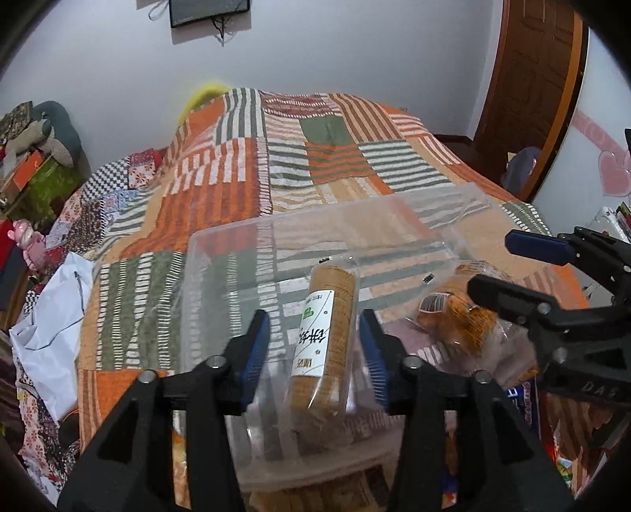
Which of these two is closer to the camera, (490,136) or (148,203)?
(148,203)

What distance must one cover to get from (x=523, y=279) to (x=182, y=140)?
730mm

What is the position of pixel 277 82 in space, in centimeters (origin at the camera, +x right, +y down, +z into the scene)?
(-21.8, -96.1, 108.9)

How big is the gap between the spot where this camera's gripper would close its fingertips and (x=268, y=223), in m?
0.073

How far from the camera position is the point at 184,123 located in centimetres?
53.2

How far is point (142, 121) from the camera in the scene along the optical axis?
0.939m

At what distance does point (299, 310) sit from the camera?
194 mm

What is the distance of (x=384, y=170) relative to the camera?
41.4 centimetres

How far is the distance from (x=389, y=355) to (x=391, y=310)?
0.116m

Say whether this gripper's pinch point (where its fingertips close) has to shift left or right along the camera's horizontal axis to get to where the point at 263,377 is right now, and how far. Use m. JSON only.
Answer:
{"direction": "left", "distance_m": 0.039}

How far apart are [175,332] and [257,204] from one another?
8.82 inches

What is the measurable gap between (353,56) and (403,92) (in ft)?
1.534

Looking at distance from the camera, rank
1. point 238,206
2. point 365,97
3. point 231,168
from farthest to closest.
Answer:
1. point 365,97
2. point 231,168
3. point 238,206

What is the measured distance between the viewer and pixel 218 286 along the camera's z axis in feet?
0.673

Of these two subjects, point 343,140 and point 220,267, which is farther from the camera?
point 343,140

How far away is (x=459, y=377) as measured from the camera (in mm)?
66

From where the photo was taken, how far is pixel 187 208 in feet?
1.042

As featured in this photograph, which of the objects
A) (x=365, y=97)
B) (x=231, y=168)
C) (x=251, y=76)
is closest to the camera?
(x=231, y=168)

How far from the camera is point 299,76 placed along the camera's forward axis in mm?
1100

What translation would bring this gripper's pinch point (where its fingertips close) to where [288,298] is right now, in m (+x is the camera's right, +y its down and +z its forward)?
(-0.023, 0.002, 0.071)

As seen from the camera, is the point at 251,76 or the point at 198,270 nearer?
the point at 198,270

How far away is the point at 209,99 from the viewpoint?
3.365 feet

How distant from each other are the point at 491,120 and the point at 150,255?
232.6cm

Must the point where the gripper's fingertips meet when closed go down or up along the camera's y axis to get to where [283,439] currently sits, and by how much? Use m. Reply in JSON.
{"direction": "down", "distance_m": 0.091}

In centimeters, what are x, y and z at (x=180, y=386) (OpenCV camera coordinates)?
(-4.7, 4.5, 6.4)

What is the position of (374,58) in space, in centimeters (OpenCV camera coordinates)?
(35.1, -120.1, 108.8)

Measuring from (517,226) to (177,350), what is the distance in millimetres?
411
